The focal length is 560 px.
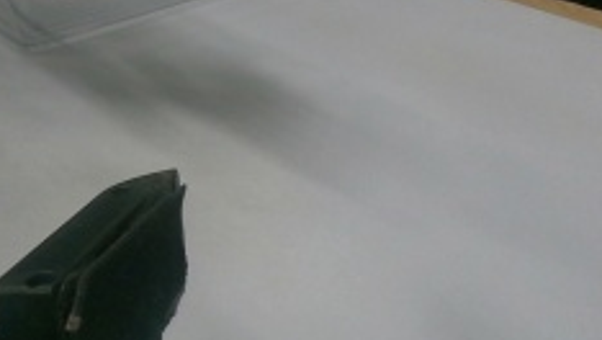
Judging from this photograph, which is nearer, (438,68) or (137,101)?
(137,101)

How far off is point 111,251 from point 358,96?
0.868 feet

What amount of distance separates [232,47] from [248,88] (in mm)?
59

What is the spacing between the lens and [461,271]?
212 mm

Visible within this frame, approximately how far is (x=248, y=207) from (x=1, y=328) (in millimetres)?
182

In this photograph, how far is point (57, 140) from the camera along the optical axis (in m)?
0.29

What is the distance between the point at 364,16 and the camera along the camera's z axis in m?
0.42

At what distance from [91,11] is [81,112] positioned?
0.11 meters

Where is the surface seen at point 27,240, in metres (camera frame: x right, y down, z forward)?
(-0.109, 0.028, 0.233)

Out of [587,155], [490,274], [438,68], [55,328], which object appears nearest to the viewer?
[55,328]

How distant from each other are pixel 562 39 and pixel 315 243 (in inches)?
10.66

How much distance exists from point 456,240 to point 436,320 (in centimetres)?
4.3

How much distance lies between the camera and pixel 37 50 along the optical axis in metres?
0.38

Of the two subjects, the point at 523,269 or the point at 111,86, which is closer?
the point at 523,269

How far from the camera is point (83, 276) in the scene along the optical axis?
0.216 ft

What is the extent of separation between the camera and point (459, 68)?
35.1 centimetres

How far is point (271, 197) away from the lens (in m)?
0.25

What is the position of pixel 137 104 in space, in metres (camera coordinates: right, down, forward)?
(-0.090, -0.036, 0.320)

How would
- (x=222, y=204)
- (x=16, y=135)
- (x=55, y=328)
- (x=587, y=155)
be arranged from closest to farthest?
(x=55, y=328) < (x=222, y=204) < (x=587, y=155) < (x=16, y=135)

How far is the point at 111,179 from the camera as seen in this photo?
26.5 cm

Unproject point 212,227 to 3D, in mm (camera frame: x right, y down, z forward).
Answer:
(-36, 24, 237)

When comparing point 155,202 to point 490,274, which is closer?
point 155,202

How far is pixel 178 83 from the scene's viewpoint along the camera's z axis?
0.34 meters
